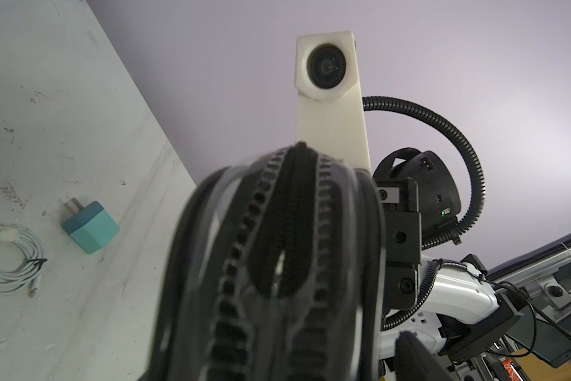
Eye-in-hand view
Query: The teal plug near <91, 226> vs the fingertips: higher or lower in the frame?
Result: higher
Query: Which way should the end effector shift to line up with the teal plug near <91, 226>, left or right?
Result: left
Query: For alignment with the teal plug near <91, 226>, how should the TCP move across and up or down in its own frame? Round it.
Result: 24 cm to the left, then 11 cm down
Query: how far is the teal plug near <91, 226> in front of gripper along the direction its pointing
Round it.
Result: 22 cm
